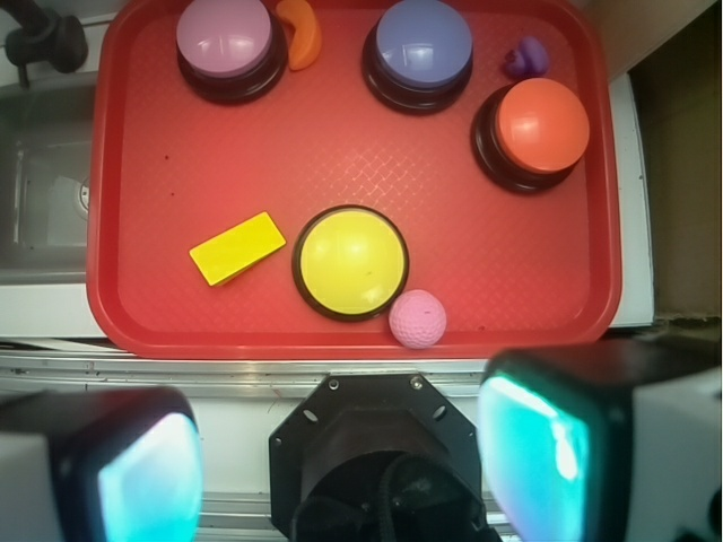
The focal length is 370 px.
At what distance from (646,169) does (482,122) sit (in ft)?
0.52

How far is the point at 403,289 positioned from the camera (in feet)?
0.94

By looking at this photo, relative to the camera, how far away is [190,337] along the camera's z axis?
0.28 m

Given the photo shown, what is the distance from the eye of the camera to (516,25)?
29.9cm

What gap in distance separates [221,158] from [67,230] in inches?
5.36

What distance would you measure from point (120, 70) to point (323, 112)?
166 millimetres

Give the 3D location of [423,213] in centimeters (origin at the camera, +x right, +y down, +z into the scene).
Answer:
(6.2, -4.9, 28.9)

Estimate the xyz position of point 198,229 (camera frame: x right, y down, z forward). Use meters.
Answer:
(-0.111, -0.036, 0.282)

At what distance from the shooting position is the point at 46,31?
25.5cm

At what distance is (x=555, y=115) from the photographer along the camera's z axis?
263mm

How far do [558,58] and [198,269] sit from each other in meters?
0.34

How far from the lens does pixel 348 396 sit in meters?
0.26

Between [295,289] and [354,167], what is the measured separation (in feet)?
0.34

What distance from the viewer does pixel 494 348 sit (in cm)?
27.8

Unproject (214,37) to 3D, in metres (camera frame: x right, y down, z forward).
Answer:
(-0.092, -0.169, 0.253)

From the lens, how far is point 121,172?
0.28 metres

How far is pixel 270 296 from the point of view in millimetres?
282

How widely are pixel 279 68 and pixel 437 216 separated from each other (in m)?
0.17
